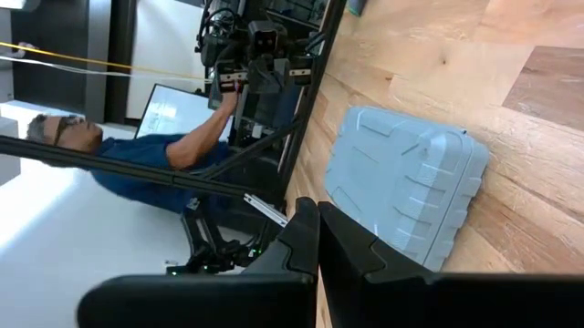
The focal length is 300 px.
how far apart the spot at (6, 107) and the spot at (293, 138)
(in mm) Number only.
3604
how far apart the spot at (373, 219) and the spot at (527, 130)
(in mm) Number only.
127
how far apart the spot at (535, 129) and the spot at (54, 42)
(in mm) Number only.
3562
